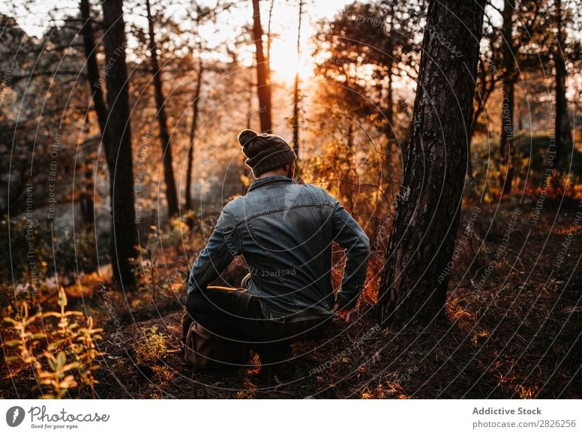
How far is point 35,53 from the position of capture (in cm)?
922

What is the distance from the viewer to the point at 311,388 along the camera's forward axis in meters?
2.88

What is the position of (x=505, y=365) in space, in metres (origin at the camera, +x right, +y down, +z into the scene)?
(1.60, 1.11, 2.79)

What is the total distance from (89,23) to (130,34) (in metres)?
0.95

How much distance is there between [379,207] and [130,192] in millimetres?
5159

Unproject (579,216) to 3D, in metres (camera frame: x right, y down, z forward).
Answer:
(4.42, -0.03, 5.70)

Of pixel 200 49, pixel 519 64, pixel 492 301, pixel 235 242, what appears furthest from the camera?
pixel 200 49

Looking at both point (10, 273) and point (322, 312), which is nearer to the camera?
point (322, 312)

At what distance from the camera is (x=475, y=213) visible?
5.43 metres

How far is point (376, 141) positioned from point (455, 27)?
141 inches

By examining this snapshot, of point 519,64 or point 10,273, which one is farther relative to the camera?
point 10,273

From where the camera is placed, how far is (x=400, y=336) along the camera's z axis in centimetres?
323

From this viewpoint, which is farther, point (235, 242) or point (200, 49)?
point (200, 49)

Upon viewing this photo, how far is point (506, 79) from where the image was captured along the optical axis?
851 centimetres

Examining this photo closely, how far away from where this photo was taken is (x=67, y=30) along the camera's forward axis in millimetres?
9563

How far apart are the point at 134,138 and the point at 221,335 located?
13.9 meters

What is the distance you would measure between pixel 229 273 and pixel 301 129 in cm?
233

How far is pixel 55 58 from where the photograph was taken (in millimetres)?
9813

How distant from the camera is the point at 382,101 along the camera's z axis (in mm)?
9649

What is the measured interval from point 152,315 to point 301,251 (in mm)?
2897

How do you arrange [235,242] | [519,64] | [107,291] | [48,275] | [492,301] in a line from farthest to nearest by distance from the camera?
[48,275] > [519,64] > [107,291] > [492,301] > [235,242]

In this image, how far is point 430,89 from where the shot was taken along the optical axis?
3.01 m

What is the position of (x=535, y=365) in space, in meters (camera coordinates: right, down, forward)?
(1.80, 1.09, 2.73)
